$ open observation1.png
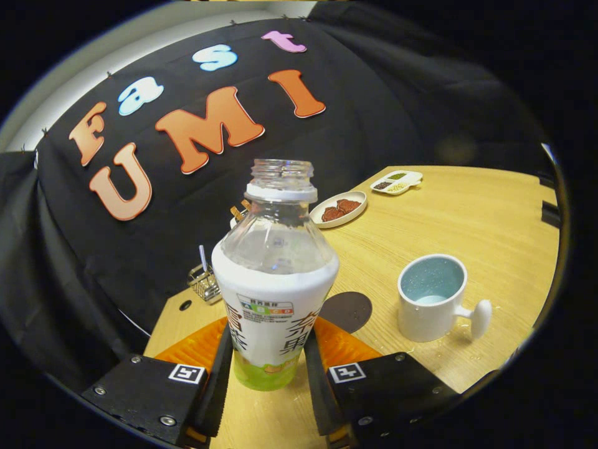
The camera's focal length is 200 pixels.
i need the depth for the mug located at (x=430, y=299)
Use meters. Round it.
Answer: 0.21
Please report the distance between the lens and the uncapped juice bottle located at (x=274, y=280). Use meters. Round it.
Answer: 0.07
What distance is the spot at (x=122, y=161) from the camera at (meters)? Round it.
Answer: 0.51
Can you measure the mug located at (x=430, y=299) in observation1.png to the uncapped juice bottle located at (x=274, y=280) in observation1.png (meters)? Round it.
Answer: 0.25
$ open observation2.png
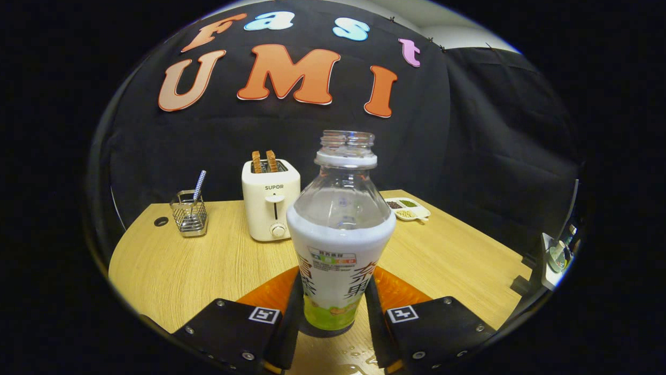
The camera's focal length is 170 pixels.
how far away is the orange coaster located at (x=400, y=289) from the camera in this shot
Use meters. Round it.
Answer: 0.09
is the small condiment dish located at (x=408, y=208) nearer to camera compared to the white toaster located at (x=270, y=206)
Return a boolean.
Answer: False
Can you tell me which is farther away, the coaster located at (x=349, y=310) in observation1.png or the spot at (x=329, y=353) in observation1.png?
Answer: coaster located at (x=349, y=310) in observation1.png
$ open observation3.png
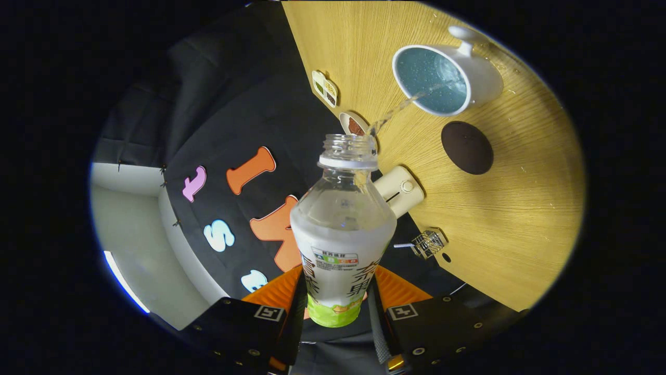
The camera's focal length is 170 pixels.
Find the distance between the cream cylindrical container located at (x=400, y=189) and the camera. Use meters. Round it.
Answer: 0.38
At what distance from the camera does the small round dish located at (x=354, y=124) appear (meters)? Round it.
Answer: 0.47
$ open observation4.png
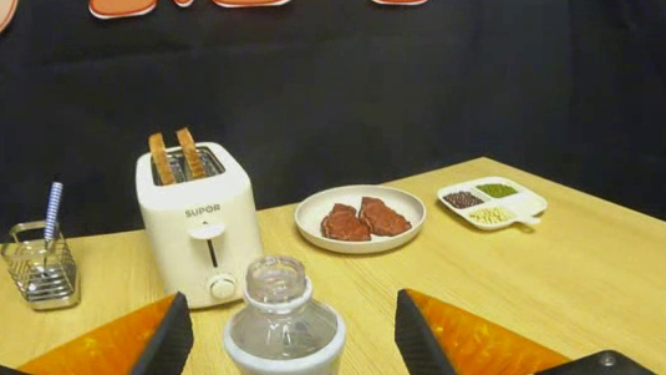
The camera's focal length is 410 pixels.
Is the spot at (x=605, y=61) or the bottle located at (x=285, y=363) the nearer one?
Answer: bottle located at (x=285, y=363)
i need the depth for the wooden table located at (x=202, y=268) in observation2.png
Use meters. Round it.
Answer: 0.21
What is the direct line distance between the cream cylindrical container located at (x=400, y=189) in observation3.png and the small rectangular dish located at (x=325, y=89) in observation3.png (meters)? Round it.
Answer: 0.43
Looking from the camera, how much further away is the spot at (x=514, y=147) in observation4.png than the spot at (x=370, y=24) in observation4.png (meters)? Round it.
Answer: 0.27
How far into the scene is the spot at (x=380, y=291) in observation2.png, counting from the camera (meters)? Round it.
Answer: 0.10
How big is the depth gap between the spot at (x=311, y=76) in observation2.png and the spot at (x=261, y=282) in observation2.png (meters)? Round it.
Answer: 0.28
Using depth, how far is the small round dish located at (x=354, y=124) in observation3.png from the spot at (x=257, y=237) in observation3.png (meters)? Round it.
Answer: 0.70
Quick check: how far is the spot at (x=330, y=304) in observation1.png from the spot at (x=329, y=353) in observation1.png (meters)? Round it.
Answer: 0.23
